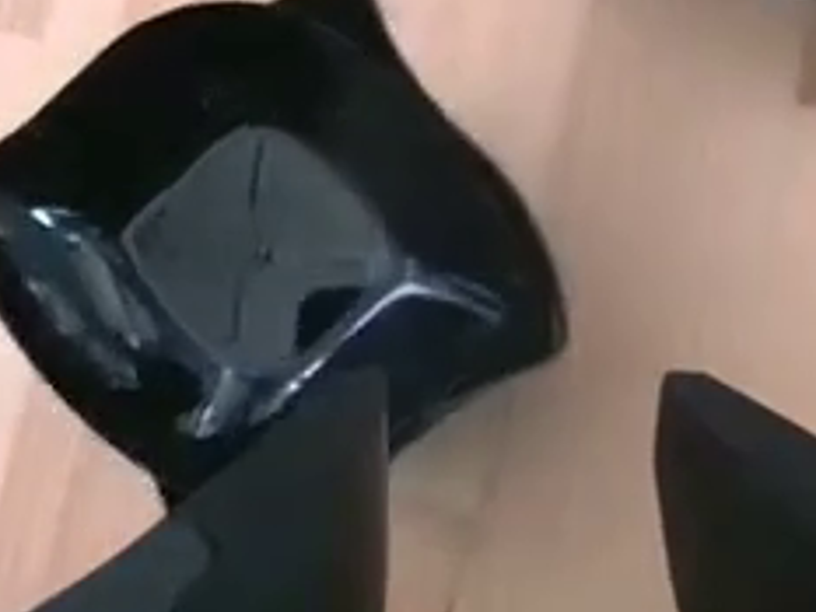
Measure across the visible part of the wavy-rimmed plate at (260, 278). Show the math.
Real span: about 9.2 cm
Opposite edges: (50, 386), (449, 120)
Span in the image = sqrt((449 - 50)^2 + (386 - 120)^2) = 480 px
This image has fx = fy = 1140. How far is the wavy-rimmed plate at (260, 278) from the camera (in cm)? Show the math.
Distance from the camera = focal length * real span / span in the image = 1140 * 9.2 / 480 = 21.9 cm
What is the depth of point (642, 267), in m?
0.236
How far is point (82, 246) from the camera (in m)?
0.220
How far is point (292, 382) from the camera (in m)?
0.210
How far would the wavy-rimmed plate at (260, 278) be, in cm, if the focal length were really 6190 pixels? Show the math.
Distance from the camera = focal length * real span / span in the image = 6190 * 9.2 / 480 = 118.6 cm
